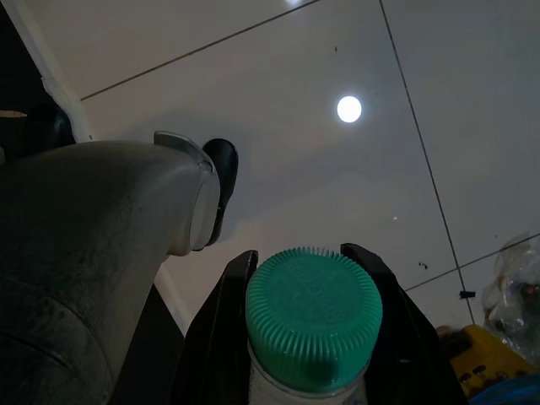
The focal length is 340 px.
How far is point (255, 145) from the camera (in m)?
0.608
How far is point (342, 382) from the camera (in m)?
0.063
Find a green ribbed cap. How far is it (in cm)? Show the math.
Location: (314, 307)
Opposite edges: (246, 320), (380, 320)
Size in the image = 380 - 246 = 134 px
Physical size ≈ 2.6 cm
Distance from the camera = focal length × physical size / size in the image = 340 × 2.6 / 134 = 6.6 cm
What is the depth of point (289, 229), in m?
0.640
